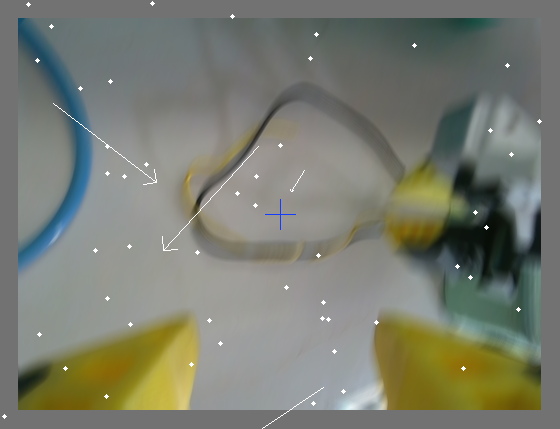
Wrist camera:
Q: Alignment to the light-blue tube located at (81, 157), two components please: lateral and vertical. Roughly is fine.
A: Left: 0.12 meters, then up: 0.02 meters.
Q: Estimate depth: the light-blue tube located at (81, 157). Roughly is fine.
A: 0.19 meters.
